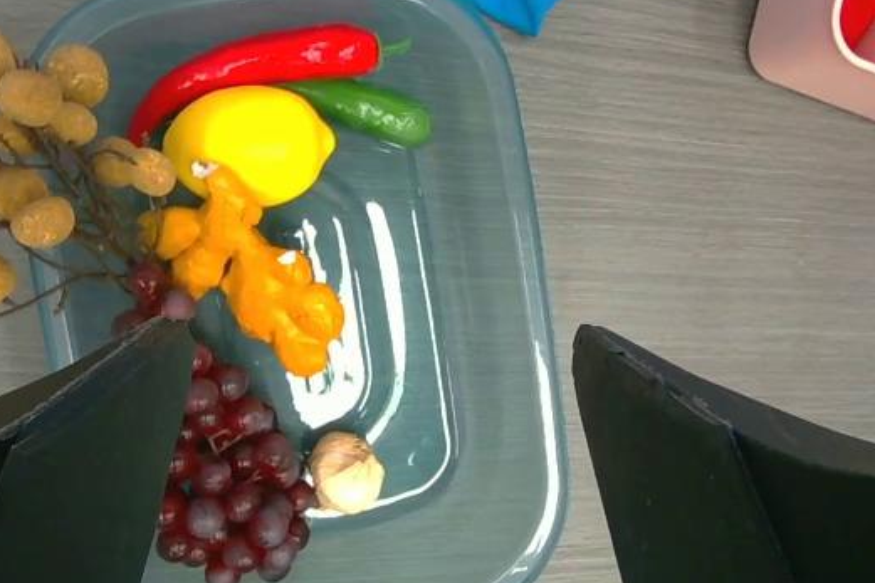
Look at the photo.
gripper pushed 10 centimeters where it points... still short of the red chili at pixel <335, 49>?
Yes.
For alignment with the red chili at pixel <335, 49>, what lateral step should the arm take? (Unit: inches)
Left by 1.0 inches.
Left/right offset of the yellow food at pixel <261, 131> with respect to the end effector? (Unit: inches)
Left by 2.5 inches.
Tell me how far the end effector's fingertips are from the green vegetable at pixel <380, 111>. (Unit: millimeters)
About 255 millimeters.
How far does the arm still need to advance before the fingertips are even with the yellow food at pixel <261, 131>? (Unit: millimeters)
About 182 millimeters.
